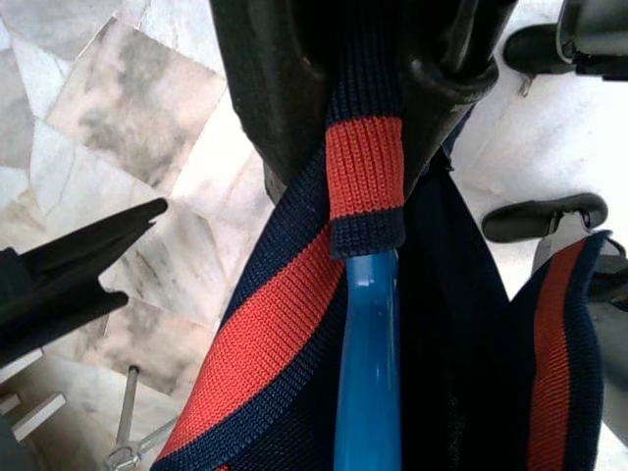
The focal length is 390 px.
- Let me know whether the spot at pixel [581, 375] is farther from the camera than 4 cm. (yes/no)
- yes
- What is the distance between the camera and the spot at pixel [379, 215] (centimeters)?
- about 6.1 cm
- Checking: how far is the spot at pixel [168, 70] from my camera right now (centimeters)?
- about 77.1 cm
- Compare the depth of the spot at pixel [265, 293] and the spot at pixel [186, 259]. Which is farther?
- the spot at pixel [186, 259]
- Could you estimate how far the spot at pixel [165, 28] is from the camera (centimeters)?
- about 74.5 cm
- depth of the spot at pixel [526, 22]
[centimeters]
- about 57.2 cm
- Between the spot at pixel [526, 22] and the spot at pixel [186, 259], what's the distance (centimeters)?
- about 78.6 cm
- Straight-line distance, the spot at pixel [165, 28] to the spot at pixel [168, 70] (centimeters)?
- about 7.3 cm
